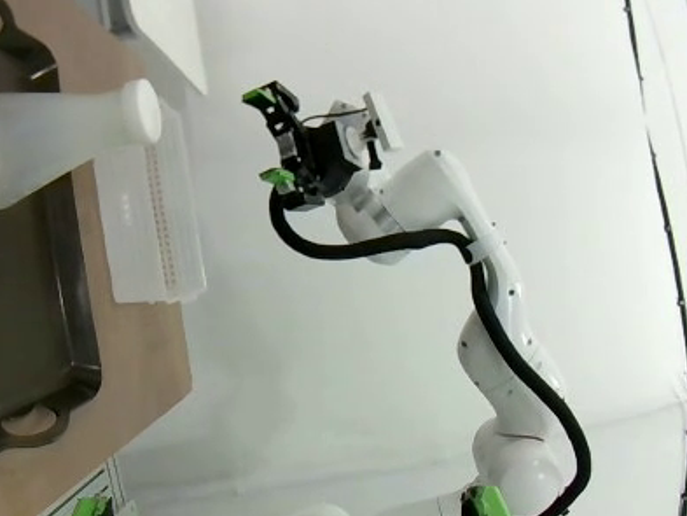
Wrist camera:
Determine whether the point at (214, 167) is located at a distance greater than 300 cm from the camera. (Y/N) N
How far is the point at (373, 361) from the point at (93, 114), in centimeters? 144.4 cm
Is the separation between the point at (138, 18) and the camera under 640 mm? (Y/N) N
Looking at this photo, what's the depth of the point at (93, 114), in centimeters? 46.3 cm
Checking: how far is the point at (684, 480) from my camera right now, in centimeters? 172.5 cm
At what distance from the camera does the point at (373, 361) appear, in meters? 1.818 m
